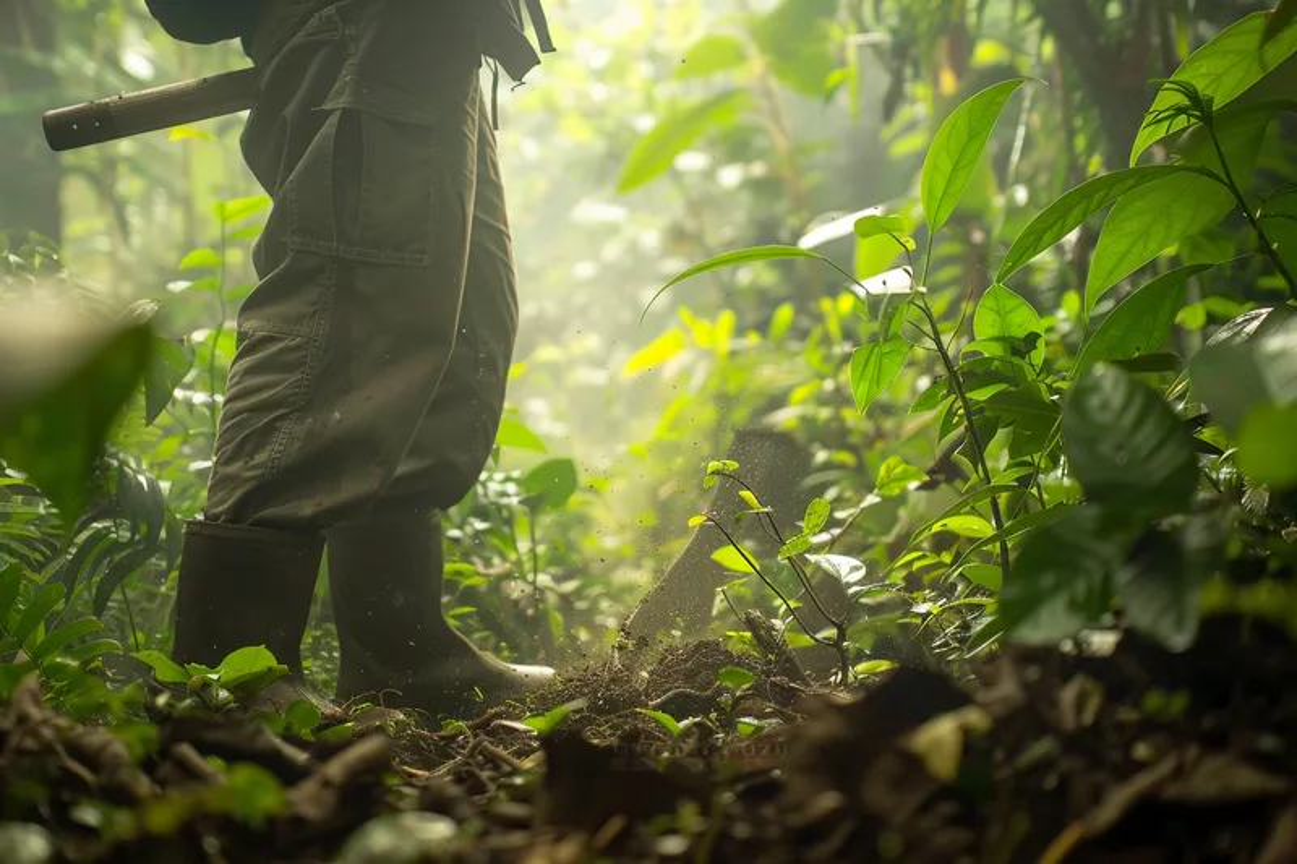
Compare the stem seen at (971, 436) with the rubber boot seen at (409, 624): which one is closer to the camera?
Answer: The stem
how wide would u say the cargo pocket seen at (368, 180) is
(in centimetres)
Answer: 18.2 cm
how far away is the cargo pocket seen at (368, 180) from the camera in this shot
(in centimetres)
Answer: 159.5 cm
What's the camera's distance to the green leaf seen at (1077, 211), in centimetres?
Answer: 118.8 cm
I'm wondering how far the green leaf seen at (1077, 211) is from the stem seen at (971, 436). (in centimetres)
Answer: 23.9 cm
